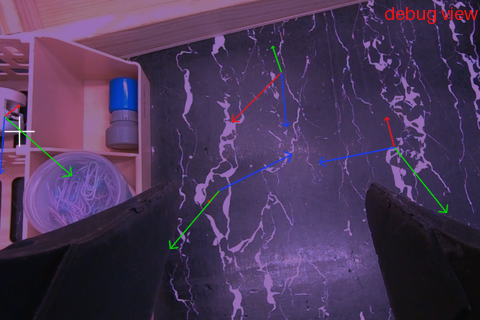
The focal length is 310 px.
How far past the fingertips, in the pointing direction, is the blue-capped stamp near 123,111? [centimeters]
12.2

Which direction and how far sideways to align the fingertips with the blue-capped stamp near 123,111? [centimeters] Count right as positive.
-13.6

